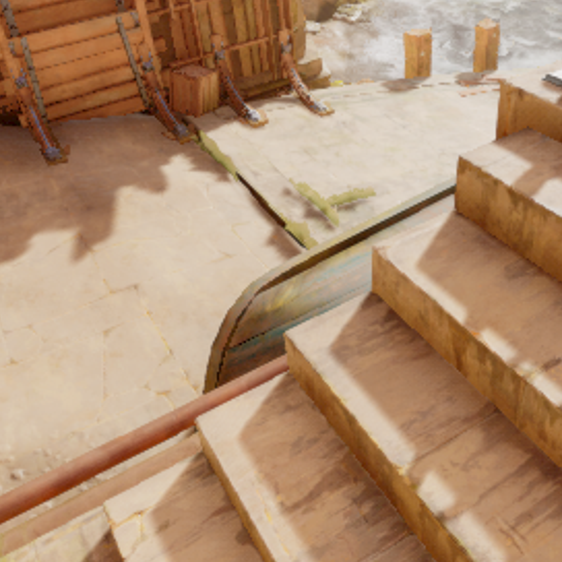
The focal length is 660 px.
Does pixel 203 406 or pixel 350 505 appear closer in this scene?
pixel 350 505

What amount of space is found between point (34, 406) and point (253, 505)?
4.01 metres

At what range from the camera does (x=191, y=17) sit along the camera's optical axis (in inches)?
408

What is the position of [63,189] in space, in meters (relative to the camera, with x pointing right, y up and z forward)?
(-2.80, 1.22, 8.61)

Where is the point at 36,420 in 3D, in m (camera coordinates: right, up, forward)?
(-2.09, -1.17, 5.92)

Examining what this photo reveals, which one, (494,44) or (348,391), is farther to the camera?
(494,44)

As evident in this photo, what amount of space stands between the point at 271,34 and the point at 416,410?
9.76m

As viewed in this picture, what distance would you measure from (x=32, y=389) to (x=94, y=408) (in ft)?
2.12

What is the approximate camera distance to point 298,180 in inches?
356

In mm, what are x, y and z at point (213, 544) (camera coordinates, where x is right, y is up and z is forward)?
(-259, -1028, 2739)

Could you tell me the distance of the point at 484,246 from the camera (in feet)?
9.21

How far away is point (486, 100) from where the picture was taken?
479 inches

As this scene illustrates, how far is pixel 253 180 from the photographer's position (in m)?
8.87

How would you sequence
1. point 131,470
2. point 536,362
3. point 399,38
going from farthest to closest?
point 399,38
point 131,470
point 536,362

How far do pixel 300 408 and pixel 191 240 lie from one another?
16.9ft

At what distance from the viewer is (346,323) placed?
292 centimetres

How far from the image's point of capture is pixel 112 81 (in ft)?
33.2

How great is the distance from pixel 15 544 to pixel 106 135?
7.05 meters

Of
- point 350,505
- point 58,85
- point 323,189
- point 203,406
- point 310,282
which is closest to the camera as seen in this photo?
point 350,505

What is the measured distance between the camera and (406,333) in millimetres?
2832

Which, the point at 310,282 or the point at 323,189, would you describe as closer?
the point at 310,282

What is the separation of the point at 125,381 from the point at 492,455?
4.43 meters

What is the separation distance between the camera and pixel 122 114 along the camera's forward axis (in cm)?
1051
